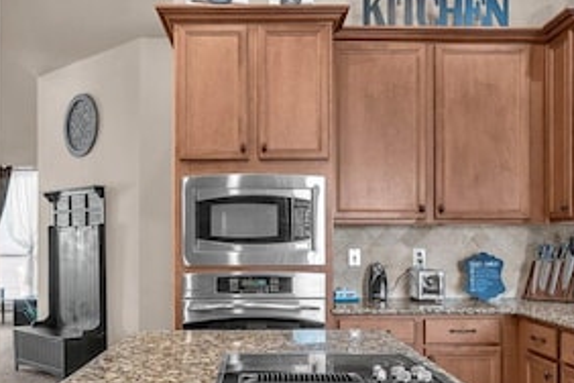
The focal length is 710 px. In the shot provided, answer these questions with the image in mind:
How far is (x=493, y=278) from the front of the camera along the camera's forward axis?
13.6 ft

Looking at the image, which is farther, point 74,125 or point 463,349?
point 74,125

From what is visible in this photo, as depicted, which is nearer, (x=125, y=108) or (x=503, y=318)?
(x=503, y=318)

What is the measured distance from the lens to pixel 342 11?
3.77 metres

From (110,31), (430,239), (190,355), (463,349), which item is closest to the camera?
(190,355)

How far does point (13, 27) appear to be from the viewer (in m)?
5.67

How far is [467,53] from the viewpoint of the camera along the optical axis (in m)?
4.07

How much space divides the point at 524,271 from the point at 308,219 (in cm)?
150

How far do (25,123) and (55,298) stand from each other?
2.66 m

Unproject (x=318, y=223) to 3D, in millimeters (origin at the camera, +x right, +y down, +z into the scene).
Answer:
(158, 169, 3657)

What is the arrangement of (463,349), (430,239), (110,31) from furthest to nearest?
1. (110,31)
2. (430,239)
3. (463,349)

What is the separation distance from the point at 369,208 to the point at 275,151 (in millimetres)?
639

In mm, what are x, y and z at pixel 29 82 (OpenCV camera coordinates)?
(-2610, -1083, 7255)

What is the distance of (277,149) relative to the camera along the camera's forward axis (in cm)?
372

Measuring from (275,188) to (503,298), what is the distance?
62.6 inches

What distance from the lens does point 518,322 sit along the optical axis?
3.65m

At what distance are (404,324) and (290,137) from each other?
3.69ft

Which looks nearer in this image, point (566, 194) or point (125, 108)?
point (566, 194)

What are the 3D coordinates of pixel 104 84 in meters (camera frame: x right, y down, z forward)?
(-1.62, -0.93, 6.40)

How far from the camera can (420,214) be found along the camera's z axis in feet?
13.0

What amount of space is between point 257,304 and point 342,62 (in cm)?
142

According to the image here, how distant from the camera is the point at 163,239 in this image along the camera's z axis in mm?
5845

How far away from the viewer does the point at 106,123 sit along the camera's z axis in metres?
6.37
